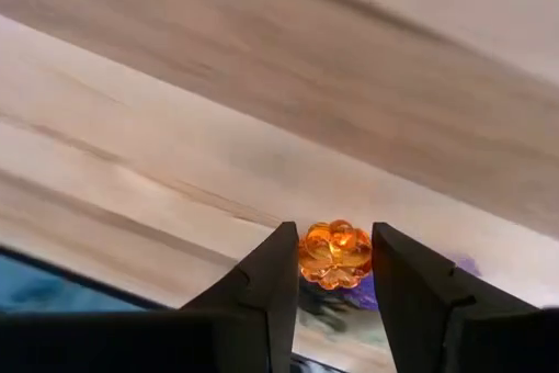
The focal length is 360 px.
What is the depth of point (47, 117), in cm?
13.2
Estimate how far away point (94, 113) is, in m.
0.124
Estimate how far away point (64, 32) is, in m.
0.102
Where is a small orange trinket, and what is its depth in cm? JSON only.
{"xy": [334, 245], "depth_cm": 10.8}
